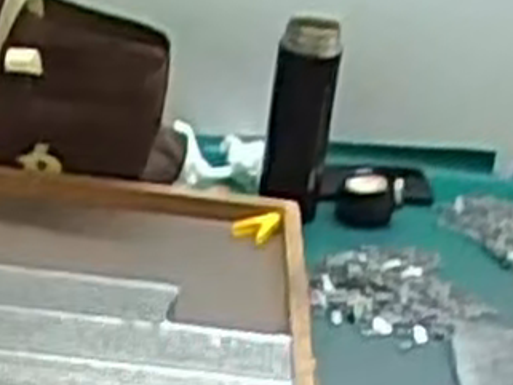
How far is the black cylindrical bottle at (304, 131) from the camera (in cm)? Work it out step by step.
Endpoints: (334, 18), (303, 220)
Actual size ≈ 20.5 cm
Size in the image = √((334 − 303)² + (220 − 18)²) = 204 px
Focal length ≈ 1270 px
Depth = focal length × actual size / size in the image = 1270 × 20.5 / 204 = 127.6 cm
